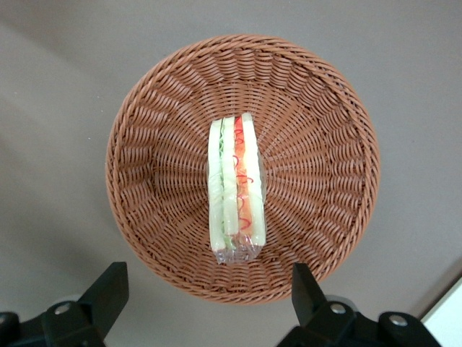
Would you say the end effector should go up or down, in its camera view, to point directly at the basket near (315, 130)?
Up.
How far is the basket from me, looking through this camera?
332 mm.
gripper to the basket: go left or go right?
Right.
